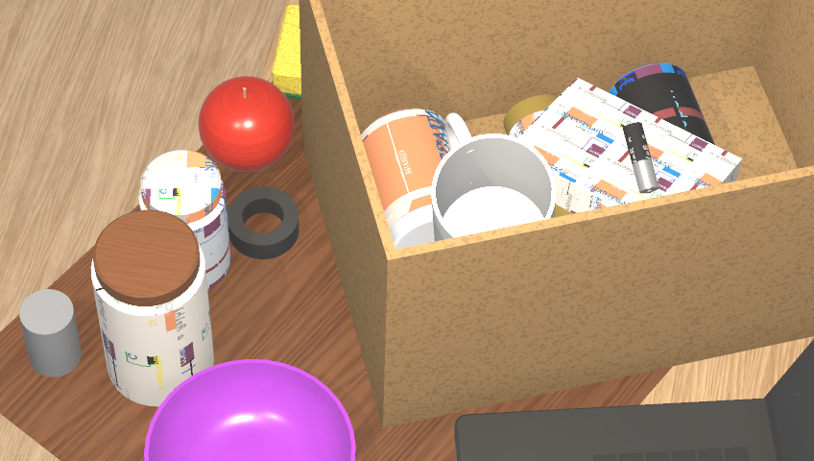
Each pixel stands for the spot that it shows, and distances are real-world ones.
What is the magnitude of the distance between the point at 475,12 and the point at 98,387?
1.288ft

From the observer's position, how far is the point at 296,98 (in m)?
1.77

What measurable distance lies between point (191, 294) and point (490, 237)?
21.9 centimetres

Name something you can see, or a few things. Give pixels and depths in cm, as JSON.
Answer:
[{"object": "cylinder", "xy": [50, 332], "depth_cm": 157.1}]

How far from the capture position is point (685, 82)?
1.71 m

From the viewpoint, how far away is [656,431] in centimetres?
159.1

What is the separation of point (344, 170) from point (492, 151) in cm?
10.6

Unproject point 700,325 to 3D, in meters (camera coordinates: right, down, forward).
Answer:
(0.212, 0.068, 1.595)

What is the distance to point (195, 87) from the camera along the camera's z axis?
107.44 inches

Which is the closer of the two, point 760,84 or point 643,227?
point 643,227

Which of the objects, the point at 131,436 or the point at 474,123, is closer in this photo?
the point at 131,436

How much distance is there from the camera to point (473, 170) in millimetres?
1584

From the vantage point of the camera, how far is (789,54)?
1.71 metres

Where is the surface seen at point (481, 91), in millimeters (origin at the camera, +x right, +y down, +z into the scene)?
(58, -109, 1730)

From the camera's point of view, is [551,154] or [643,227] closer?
[643,227]

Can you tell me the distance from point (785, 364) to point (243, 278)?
0.41 meters

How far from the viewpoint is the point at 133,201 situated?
8.632 feet

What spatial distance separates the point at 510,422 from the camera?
1593 millimetres
